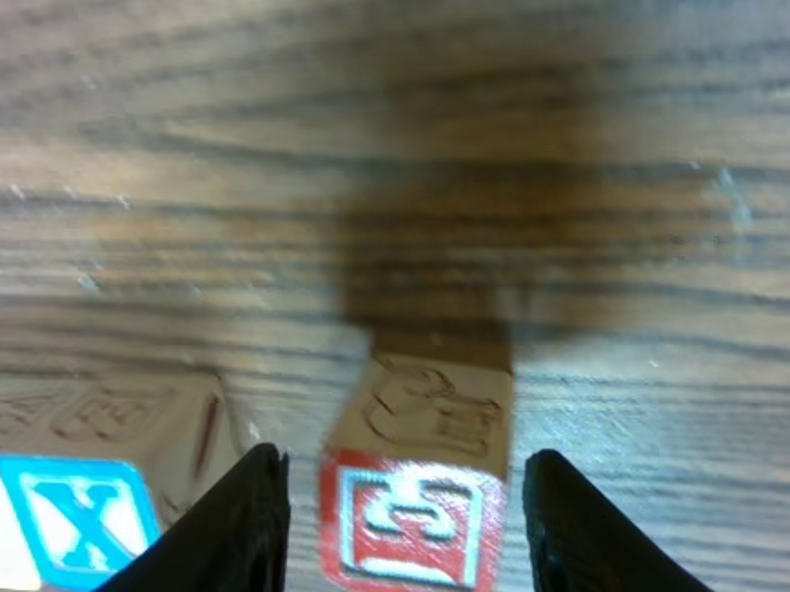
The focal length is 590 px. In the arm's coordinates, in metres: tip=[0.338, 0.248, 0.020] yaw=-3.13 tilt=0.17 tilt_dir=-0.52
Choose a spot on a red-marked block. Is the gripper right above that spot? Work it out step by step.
Red-marked block: at (413, 482)
Going straight down, the gripper lands at: (420, 478)
Error right in the picture ≈ 0.000 m
Error up in the picture ≈ 0.003 m
Picture right, in the arm's axes = (cos(yaw), sin(yaw)) = (cos(-3.13), sin(-3.13)) = (-1.000, -0.012)
Picture up, in the arm's axes = (-sin(yaw), cos(yaw)) = (0.012, -1.000)
Move = error right × picture right + error up × picture up = 0.000 × (-1.000, -0.012) + 0.003 × (0.012, -1.000) = (0.000, -0.003) m
New position = tip + move = (0.338, 0.248) + (0.000, -0.003) = (0.338, 0.245) m
Length of the move = √(0.000² + (-0.003)²) = 0.003 m
Lined up (within 0.02 m)? 0.003 < 0.02, so yes
